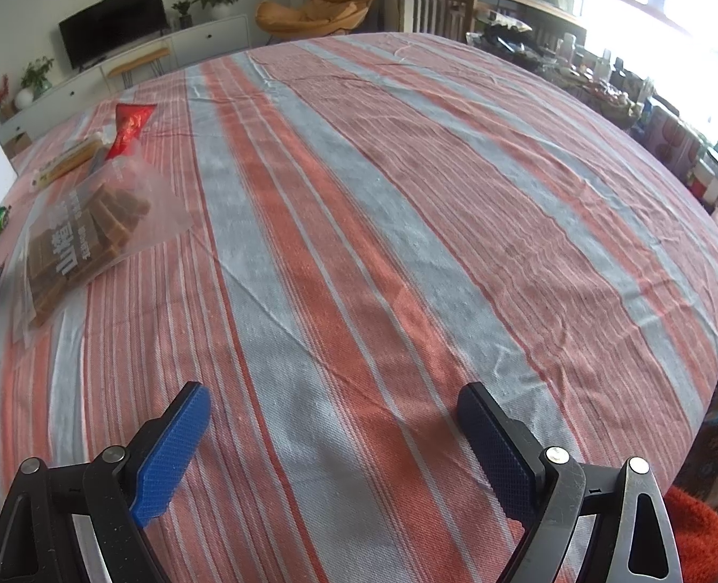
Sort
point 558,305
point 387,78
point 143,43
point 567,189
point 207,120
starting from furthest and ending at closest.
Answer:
1. point 143,43
2. point 387,78
3. point 207,120
4. point 567,189
5. point 558,305

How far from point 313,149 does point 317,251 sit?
10.0 cm

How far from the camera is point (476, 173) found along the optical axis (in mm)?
207

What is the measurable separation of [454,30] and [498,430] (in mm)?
2195

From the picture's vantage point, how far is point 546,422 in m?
0.11

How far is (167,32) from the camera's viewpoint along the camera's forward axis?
5.482 feet

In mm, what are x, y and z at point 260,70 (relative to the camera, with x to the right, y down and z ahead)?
(-123, -292, 348)

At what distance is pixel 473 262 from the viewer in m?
0.16

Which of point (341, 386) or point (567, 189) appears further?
point (567, 189)

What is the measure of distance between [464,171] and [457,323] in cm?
12.1

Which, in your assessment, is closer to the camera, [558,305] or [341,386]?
[341,386]

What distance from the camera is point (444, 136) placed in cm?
23.7

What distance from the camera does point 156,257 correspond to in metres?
0.16

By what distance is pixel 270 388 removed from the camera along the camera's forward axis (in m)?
0.12

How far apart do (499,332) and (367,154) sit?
14.8 cm

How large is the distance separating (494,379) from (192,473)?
0.405ft

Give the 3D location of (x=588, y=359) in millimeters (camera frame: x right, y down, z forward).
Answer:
(111, 32, 128)

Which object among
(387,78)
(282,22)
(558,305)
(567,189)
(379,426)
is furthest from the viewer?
(282,22)

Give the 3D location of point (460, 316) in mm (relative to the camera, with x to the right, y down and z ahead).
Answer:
(45, 11, 141)

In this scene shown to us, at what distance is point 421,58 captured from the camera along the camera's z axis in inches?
15.42

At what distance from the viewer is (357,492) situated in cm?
9.8

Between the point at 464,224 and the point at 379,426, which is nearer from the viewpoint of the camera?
the point at 379,426

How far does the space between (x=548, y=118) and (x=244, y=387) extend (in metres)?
0.39
